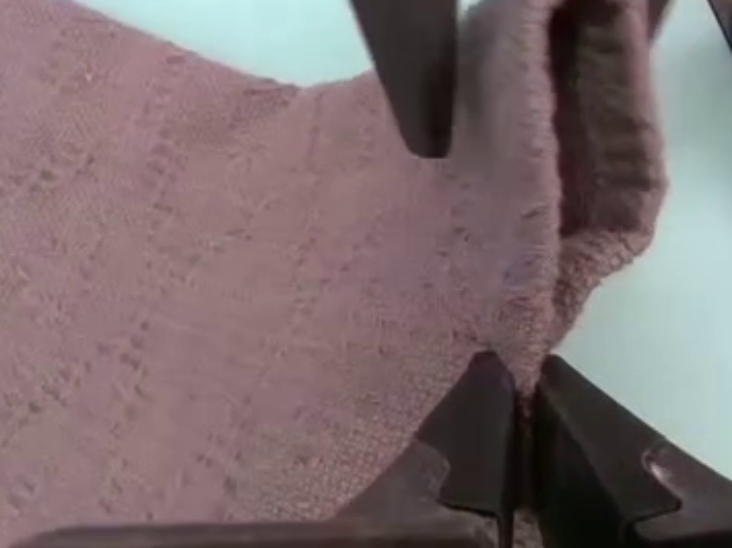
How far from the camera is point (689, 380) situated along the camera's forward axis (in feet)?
0.75

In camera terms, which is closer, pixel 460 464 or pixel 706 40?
pixel 460 464

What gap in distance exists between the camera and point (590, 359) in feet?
0.76

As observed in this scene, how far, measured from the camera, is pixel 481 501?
61 mm

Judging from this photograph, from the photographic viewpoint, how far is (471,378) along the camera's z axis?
93 millimetres

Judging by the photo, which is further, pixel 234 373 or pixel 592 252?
pixel 234 373

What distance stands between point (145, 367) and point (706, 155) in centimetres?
21.9

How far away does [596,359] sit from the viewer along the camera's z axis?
0.23 m

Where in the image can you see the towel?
(586, 83)

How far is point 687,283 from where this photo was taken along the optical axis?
0.780 ft

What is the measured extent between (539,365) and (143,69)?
198 mm

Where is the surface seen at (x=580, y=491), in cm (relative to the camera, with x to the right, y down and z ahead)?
(2.3, 2.4, 7.0)

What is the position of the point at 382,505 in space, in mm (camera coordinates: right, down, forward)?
(2, 21, 61)

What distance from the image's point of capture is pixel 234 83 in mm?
244

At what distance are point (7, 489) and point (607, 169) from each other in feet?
0.60

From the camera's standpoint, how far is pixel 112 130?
0.24 meters

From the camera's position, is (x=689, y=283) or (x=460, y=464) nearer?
(x=460, y=464)
